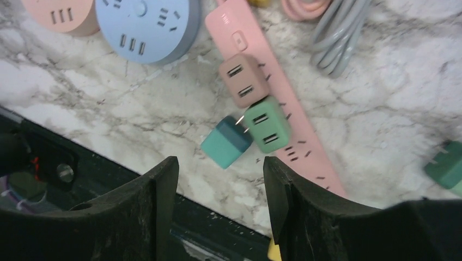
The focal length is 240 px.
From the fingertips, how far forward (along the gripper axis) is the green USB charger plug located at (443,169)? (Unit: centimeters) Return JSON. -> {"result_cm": 2.6}
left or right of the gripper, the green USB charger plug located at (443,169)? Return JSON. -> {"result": "right"}
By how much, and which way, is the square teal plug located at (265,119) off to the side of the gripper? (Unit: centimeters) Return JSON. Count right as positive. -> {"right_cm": 3.3}
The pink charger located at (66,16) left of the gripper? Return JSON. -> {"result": true}
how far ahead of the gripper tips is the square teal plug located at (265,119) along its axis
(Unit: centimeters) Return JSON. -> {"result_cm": 4.6}
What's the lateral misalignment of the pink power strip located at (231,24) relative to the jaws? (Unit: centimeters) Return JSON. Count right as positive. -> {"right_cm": 0.8}
